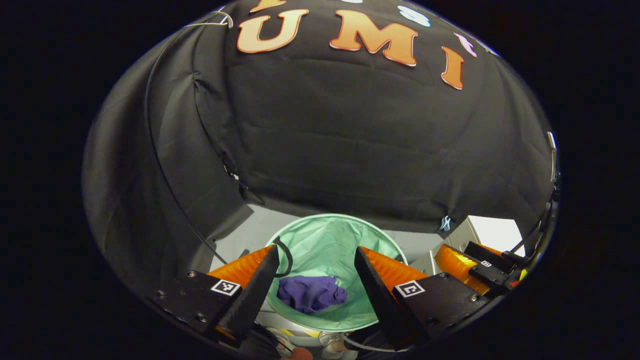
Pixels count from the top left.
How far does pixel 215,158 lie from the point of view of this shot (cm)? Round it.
70 cm
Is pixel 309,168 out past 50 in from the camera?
no
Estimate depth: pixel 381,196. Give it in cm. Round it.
84 cm
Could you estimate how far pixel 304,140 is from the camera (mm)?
702 mm
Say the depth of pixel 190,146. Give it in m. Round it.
0.56 m
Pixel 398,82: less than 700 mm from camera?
yes
